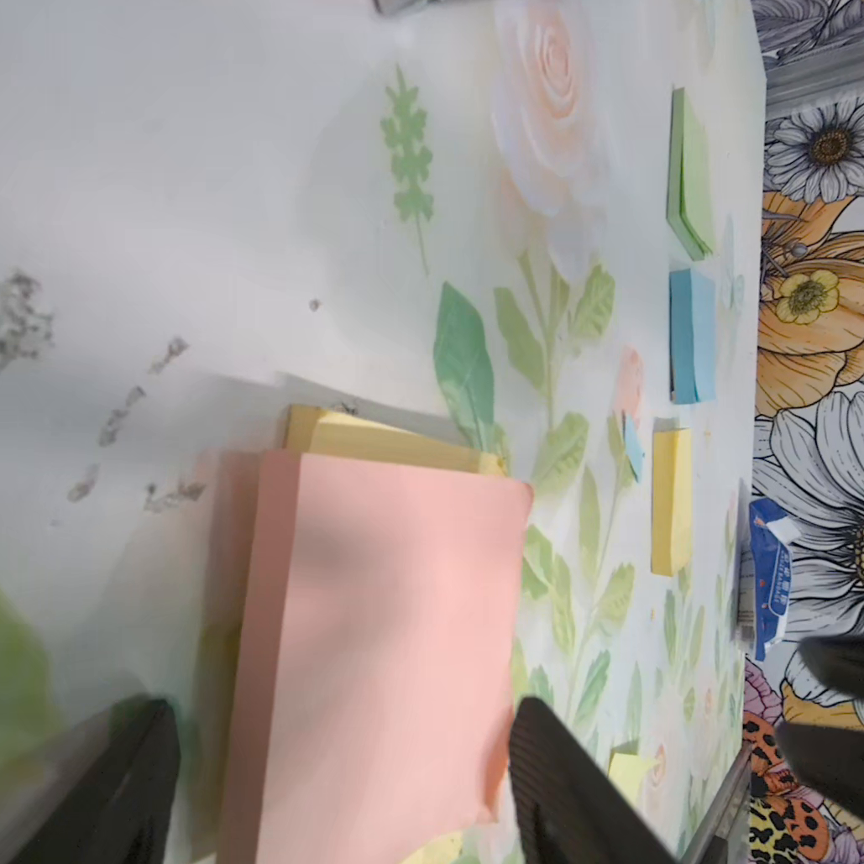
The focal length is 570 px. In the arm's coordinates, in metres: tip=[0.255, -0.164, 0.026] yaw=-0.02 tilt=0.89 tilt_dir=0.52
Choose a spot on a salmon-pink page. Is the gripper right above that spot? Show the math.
Salmon-pink page: at (375, 683)
Where the gripper would land: (336, 723)
Offset right in the image: about 0.011 m
Offset up in the image: about 0.003 m
Image right, in the arm's axes = (cos(yaw), sin(yaw)) = (cos(-0.02), sin(-0.02)) = (1.000, -0.020)
Image up, in the arm's axes = (-sin(yaw), cos(yaw)) = (0.020, 1.000)
Move = offset right * image right + offset up * image up = 0.011 * (1.000, -0.020) + 0.003 * (0.020, 1.000) = (0.011, 0.003) m
Goal = tip + move = (0.255, -0.164) + (0.011, 0.003) = (0.266, -0.161) m
Distance to move = sqrt(0.011^2 + 0.003^2) = 0.011 m
Lined up (within 0.02 m)? 0.011 < 0.02, so yes
